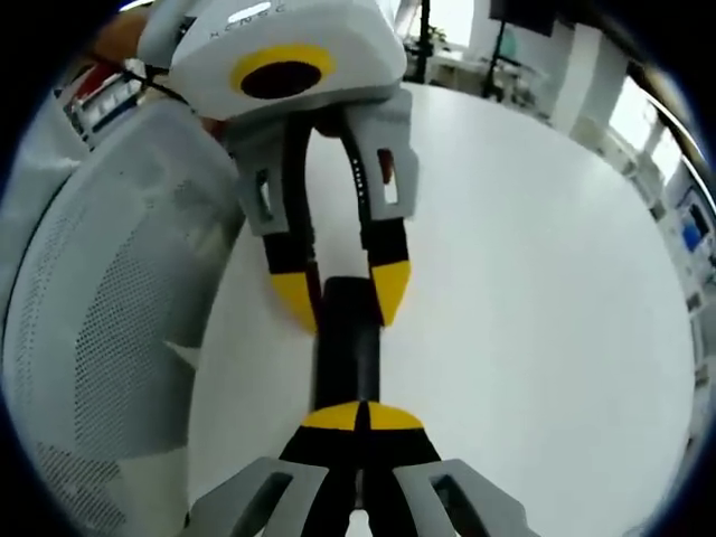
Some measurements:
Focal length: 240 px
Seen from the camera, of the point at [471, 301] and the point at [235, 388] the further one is the point at [471, 301].
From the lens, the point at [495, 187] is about 23 cm away.
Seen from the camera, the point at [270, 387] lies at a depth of 14 cm.
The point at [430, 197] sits 21 cm from the camera.
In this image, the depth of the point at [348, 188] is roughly 22 cm.
